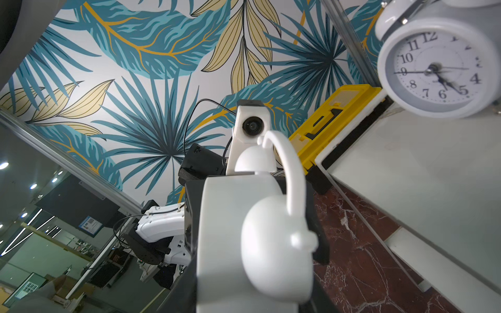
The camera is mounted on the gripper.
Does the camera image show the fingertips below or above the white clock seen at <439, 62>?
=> Below.
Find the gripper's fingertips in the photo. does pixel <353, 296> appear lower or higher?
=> Lower.
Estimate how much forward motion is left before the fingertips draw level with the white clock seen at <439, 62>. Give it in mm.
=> 88 mm.
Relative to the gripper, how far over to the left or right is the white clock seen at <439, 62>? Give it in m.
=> Right by 0.146 m.
